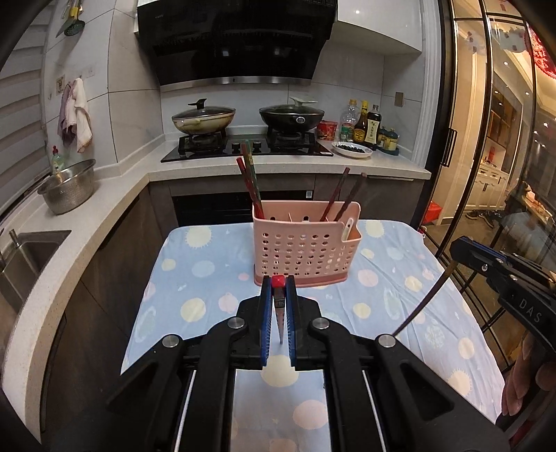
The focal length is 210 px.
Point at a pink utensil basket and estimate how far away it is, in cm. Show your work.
Location: (306, 243)
Edge pixels: (253, 243), (358, 244)
Span in the image = sqrt((358 - 253)^2 + (244 - 243)^2) = 105 px
Real span ≈ 17.9 cm
Depth = focal length * real span / span in the image = 210 * 17.9 / 105 = 35.8 cm
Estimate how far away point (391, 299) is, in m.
0.362
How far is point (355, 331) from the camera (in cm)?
31.0
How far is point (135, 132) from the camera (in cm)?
77.7
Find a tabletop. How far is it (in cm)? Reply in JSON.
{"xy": [209, 277], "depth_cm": 39.2}
